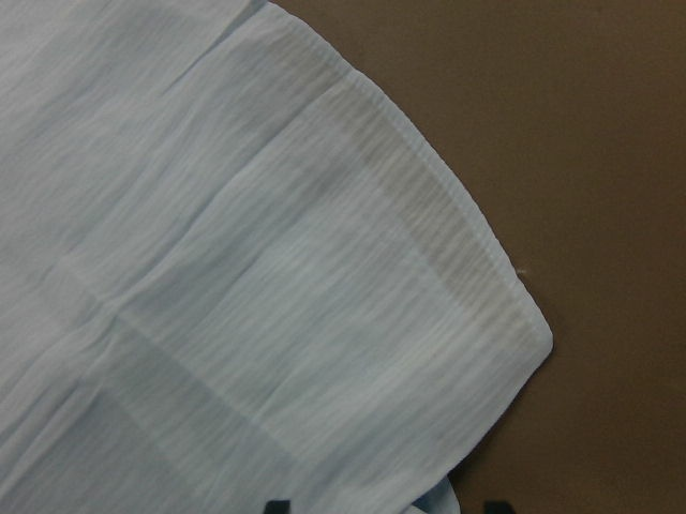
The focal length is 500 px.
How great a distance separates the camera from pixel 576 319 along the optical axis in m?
0.190

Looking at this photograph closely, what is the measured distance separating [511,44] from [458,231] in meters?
0.094

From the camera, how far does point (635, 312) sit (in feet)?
0.614

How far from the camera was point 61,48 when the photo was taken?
0.852 feet

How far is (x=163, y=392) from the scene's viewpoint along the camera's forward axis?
20.6cm

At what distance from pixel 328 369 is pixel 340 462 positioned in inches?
1.36

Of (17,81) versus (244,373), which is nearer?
(244,373)

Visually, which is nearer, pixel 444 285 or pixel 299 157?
pixel 444 285

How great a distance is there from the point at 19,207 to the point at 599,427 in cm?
27.1

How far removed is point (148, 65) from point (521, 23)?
0.183m

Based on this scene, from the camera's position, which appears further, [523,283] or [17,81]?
[17,81]

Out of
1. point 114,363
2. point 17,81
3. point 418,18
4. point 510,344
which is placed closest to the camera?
point 510,344

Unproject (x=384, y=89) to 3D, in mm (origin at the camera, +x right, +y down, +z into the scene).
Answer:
(18, -77, 229)

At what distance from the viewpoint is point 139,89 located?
0.248 m

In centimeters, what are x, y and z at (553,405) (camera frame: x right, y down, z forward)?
(7.7, 5.6, 18.3)

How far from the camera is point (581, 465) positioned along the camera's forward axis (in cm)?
17.6

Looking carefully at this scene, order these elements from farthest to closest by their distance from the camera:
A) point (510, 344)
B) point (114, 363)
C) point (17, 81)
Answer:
point (17, 81) → point (114, 363) → point (510, 344)

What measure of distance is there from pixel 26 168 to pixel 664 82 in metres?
0.297

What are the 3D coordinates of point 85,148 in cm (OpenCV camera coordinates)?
(-12.7, -5.3, 24.3)

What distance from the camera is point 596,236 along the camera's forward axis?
197mm

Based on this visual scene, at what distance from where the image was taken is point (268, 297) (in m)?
0.210

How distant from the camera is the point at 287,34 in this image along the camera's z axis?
0.795ft

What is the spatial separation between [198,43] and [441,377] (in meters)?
0.199
